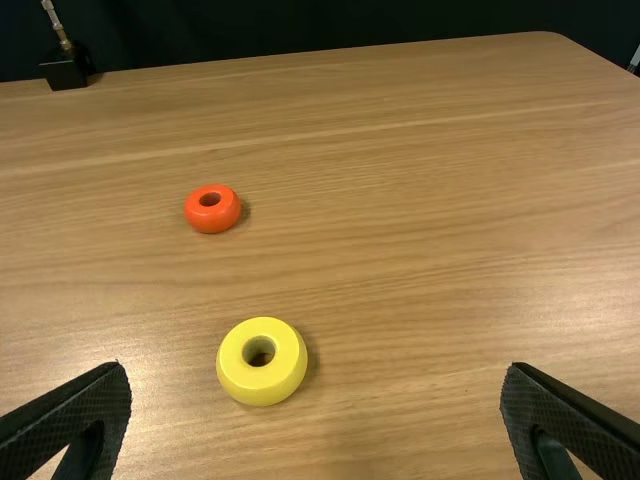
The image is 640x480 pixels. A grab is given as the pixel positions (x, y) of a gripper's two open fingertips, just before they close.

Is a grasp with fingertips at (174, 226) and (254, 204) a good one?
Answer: Yes

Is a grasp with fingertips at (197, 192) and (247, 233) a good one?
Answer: Yes

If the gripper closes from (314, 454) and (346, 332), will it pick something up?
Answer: No

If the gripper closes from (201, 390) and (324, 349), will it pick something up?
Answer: Yes

